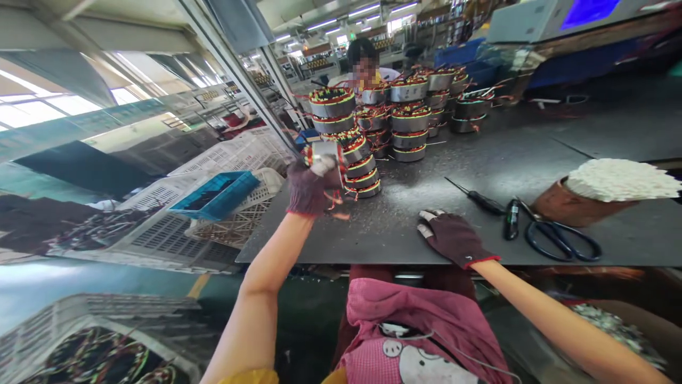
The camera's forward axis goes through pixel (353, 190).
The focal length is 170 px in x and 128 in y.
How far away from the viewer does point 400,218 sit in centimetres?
45.0

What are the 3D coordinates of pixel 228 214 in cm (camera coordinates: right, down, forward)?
(-50.4, 12.8, 67.2)

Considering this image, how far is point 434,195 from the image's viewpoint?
488 mm

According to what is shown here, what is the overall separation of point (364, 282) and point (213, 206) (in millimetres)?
623

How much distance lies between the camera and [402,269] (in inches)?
39.66

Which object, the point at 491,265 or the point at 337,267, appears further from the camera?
the point at 337,267

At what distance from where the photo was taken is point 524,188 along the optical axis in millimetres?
443

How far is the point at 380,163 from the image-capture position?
27.27 inches

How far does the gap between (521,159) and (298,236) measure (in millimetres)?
719

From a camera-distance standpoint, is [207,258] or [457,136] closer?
[457,136]

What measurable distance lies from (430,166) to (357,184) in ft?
0.96

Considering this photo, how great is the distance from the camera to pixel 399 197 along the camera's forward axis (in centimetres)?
50.8

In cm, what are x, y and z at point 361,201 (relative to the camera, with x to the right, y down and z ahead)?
(2.2, 4.6, 52.5)

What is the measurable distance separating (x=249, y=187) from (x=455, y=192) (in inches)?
30.93

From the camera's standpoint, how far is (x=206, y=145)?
3.50 metres

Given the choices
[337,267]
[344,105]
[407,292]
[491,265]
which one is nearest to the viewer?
[491,265]

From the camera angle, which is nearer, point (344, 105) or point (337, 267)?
point (344, 105)

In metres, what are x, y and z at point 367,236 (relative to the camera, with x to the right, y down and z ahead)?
(0.035, 0.155, 0.430)

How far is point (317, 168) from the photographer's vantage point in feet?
0.81

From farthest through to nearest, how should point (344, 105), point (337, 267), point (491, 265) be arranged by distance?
point (337, 267) → point (344, 105) → point (491, 265)

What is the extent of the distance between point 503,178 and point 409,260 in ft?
1.38

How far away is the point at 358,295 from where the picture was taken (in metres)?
0.47

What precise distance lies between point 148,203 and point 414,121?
66.42 inches
